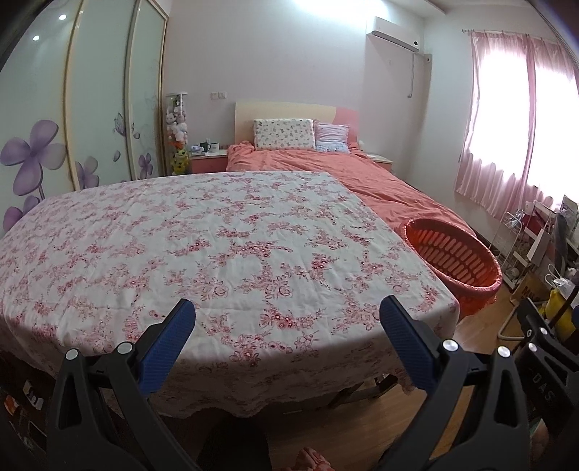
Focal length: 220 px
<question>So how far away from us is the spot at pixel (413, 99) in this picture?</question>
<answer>about 2.49 metres</answer>
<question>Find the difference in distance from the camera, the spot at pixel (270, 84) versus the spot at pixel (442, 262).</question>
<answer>about 1.63 metres</answer>
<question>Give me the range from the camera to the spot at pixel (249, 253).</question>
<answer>about 0.32 metres</answer>
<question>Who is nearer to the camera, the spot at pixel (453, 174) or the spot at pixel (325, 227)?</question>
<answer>the spot at pixel (325, 227)</answer>
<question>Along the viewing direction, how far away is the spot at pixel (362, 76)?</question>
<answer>about 2.25 metres</answer>
